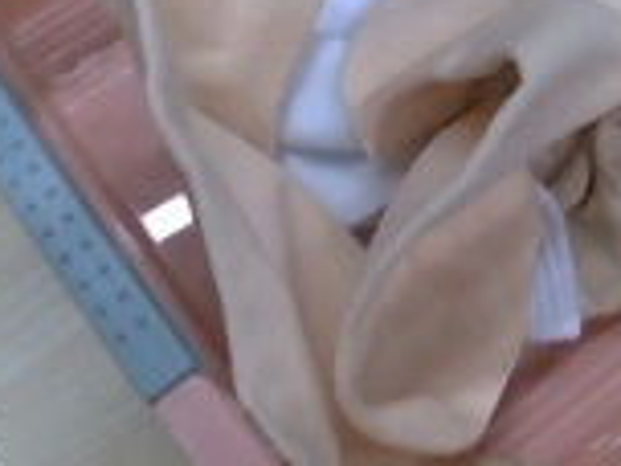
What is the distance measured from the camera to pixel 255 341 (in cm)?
17.0

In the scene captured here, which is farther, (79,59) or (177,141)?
(79,59)

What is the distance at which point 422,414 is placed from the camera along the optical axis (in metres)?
0.193

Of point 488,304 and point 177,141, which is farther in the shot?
point 488,304

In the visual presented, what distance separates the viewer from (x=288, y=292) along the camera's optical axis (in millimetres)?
183

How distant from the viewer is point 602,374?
0.759 feet

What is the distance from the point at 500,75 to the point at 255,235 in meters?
0.062

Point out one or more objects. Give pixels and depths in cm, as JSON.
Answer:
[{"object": "pink plastic basket", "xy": [46, 185], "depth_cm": 16.3}]

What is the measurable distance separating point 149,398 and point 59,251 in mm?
32

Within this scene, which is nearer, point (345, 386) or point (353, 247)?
point (345, 386)

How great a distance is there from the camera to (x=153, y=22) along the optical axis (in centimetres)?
18.2

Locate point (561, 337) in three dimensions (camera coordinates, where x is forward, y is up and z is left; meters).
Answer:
(0.219, -0.026, -0.062)

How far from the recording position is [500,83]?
0.623 feet

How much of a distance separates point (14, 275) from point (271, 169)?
3.24 inches

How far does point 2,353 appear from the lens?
0.239 m

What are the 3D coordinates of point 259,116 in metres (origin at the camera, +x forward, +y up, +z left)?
(0.226, 0.030, 0.013)

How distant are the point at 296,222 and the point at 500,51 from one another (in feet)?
0.221

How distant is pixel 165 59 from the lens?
0.598ft
